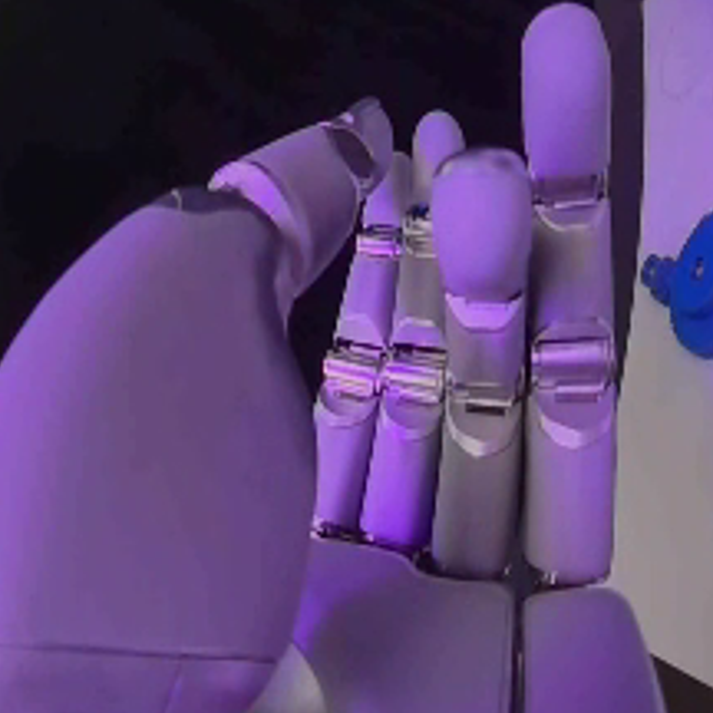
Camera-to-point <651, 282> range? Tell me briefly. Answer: From the lens, point <651, 282> is about 25.3 centimeters away.
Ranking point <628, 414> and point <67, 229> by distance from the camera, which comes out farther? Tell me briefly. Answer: Comparing how far point <628, 414> and point <67, 229> are from the camera, the farther is point <67, 229>.
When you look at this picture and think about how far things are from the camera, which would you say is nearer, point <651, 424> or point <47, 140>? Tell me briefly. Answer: Comparing point <651, 424> with point <47, 140>, the nearer to the camera is point <651, 424>.
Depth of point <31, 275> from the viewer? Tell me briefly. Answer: In camera coordinates, point <31, 275> has a depth of 63.4 centimeters.
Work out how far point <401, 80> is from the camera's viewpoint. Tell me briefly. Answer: Point <401, 80> is at a depth of 66.7 centimeters.
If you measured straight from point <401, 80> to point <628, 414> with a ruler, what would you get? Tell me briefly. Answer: Between point <401, 80> and point <628, 414>, the distance is 55.8 centimeters.
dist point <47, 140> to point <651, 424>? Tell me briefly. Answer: The 3D distance between point <47, 140> and point <651, 424> comes to 90.8 centimeters.
